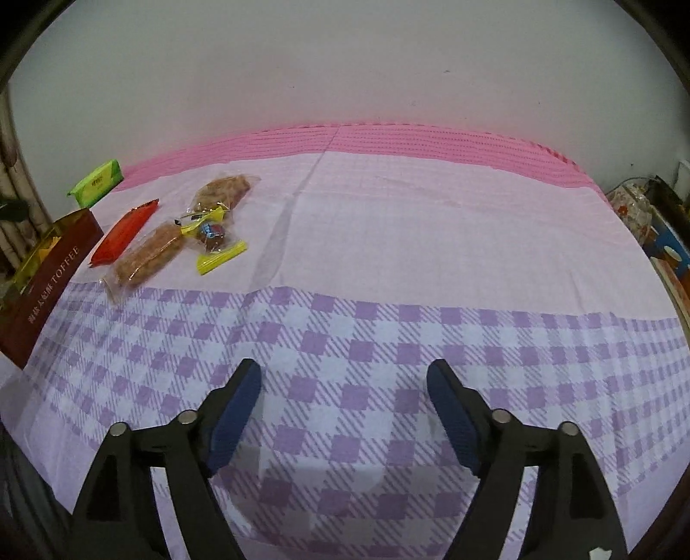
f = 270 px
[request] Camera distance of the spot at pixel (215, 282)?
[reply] 17.7 centimetres
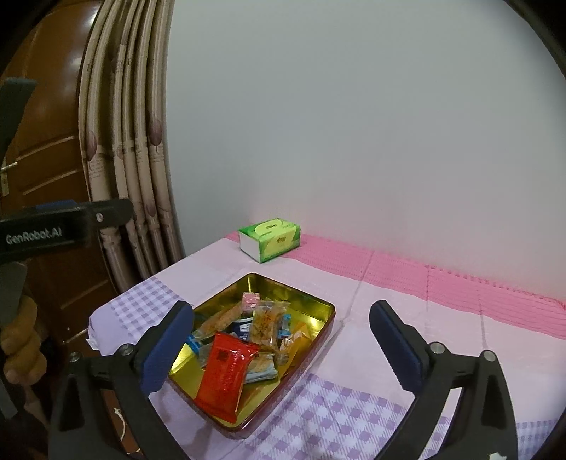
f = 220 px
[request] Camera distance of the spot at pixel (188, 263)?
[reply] 51.6 centimetres
